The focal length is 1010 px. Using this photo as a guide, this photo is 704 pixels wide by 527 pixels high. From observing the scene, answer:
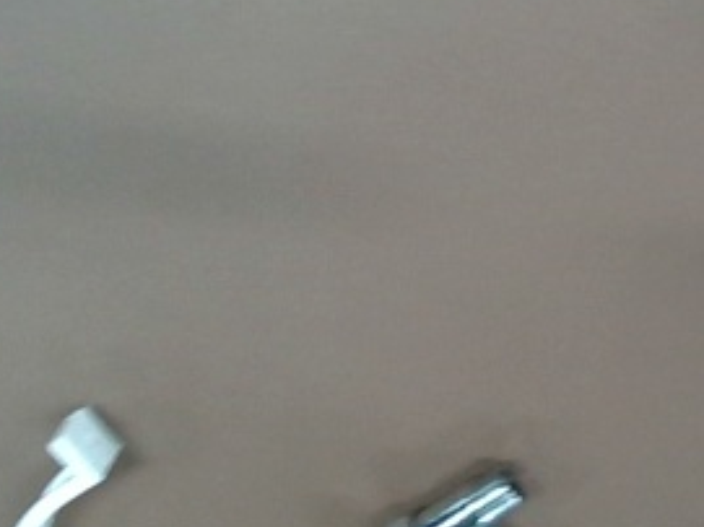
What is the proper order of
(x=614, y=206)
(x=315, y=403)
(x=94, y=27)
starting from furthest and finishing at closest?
(x=315, y=403)
(x=94, y=27)
(x=614, y=206)

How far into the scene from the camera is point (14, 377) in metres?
0.466

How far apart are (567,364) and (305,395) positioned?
0.365ft

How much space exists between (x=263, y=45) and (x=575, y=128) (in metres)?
0.122

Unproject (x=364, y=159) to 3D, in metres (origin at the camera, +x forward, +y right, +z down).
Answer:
(0.397, 0.006, -0.041)

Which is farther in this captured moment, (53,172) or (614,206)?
(53,172)

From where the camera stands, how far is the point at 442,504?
1.403ft

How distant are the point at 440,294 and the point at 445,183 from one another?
4.7 centimetres

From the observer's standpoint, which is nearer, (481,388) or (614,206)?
(614,206)

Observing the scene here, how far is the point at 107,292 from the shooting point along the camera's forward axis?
1.451 ft

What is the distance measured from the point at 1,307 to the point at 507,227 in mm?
216

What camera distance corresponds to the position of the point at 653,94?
362mm

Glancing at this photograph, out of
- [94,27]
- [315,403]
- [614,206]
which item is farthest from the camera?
[315,403]

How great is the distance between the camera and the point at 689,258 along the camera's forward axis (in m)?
0.379

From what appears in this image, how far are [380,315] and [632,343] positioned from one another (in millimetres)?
103

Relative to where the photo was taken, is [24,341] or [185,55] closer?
[185,55]

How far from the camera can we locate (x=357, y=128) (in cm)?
39.4

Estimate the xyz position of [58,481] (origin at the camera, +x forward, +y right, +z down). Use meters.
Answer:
(0.462, -0.121, 0.092)

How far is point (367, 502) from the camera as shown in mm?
447

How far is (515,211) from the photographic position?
1.277 feet

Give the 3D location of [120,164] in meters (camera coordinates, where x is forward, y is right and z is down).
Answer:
(0.422, -0.089, -0.040)

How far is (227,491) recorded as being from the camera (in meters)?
0.461

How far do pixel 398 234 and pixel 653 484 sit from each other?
150 millimetres
